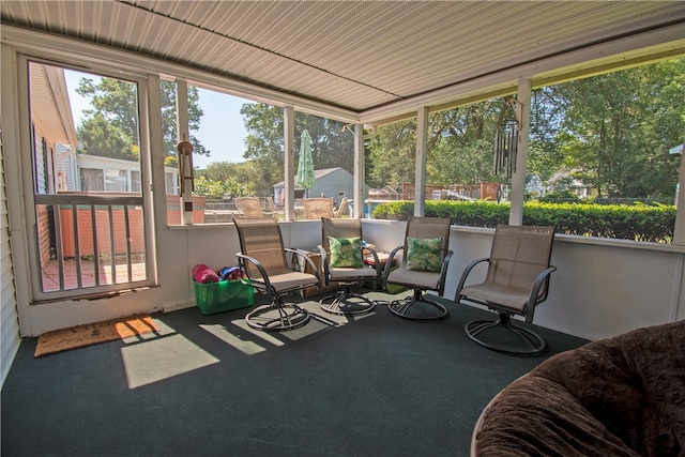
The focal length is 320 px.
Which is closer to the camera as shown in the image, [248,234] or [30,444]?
[30,444]

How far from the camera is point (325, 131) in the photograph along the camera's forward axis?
22.6 ft

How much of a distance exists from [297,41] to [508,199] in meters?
2.77

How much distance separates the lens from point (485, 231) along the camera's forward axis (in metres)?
3.73

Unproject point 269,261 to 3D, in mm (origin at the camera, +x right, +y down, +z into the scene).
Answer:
(-813, 368, 3596)

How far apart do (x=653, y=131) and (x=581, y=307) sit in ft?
5.47

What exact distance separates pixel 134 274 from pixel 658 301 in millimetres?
4911

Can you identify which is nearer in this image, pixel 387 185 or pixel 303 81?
pixel 303 81

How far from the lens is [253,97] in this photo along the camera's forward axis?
162 inches

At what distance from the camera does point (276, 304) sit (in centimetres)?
355

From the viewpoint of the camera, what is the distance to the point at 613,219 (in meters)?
3.06

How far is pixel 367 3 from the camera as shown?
90.1 inches

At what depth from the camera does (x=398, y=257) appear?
14.9 ft

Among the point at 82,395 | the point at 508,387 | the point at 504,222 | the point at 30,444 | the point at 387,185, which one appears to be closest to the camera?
the point at 508,387

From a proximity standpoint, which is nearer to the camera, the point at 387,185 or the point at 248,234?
the point at 248,234

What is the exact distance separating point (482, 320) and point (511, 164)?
1.71 m

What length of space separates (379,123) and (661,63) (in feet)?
10.5

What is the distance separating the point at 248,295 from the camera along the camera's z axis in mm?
3723

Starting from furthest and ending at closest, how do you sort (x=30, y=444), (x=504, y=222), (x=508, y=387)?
(x=504, y=222) → (x=30, y=444) → (x=508, y=387)

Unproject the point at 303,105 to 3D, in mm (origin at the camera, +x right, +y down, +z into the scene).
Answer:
(-544, -1714, 4516)

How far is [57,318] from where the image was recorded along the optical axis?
295 centimetres

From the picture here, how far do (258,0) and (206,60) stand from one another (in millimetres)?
1342

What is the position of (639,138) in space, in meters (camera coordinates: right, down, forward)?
(2.65, -0.80, 2.90)
